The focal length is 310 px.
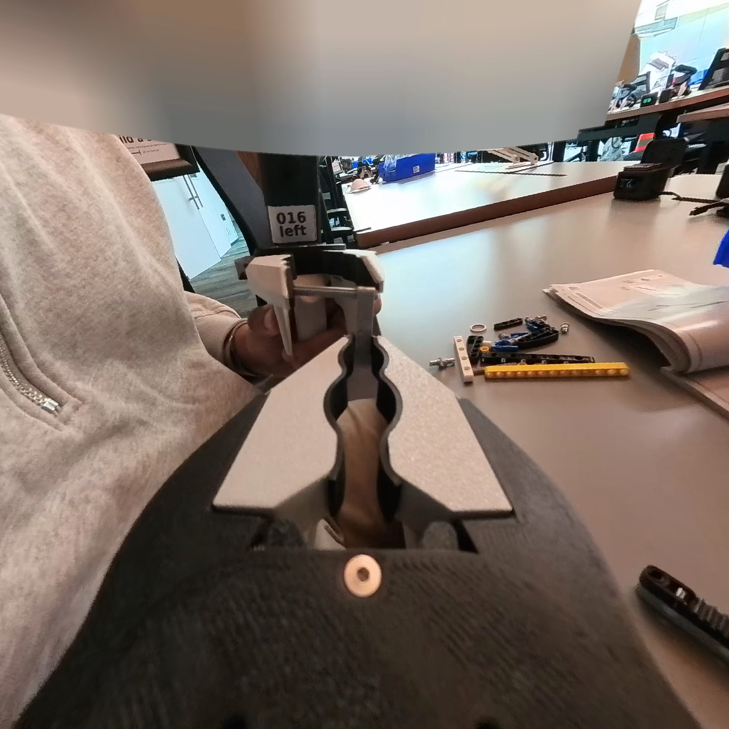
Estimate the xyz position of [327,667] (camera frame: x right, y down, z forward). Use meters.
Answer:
(-0.005, 0.040, 0.041)

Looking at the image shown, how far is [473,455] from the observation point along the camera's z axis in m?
0.075

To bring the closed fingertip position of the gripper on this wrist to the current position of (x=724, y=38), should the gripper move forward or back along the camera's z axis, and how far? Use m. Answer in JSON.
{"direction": "forward", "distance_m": 3.371}

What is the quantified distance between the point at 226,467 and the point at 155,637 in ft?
0.106

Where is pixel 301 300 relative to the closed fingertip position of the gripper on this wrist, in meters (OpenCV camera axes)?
(-0.047, -0.033, 0.074)

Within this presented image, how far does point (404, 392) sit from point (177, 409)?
0.599 feet

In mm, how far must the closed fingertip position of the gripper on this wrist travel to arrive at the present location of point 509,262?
421

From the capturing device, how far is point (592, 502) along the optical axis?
0.167 metres

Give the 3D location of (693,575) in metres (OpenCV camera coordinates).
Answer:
(0.144, 0.092, 0.134)

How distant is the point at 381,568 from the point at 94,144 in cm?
30.6

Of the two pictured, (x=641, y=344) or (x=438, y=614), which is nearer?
(x=438, y=614)

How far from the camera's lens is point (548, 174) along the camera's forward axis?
0.896 metres

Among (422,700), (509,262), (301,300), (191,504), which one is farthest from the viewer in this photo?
(509,262)

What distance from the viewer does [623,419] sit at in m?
0.205

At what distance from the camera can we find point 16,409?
128 mm

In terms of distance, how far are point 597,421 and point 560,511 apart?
0.614 ft

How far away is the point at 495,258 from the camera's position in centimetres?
50.4

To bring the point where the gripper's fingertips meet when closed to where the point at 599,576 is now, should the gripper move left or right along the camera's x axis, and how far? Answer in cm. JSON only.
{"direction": "right", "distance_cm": 4.1}

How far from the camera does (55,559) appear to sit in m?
0.118

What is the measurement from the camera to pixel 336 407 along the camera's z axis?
105 mm

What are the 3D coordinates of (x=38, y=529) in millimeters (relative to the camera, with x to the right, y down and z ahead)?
(-127, 64, 119)

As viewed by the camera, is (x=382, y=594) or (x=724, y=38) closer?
(x=382, y=594)

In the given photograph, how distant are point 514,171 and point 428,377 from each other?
1.336 metres

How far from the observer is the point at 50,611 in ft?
0.362

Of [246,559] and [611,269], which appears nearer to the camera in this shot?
[246,559]

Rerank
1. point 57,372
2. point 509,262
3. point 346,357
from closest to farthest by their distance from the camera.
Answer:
1. point 346,357
2. point 57,372
3. point 509,262

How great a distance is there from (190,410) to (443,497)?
20.7cm
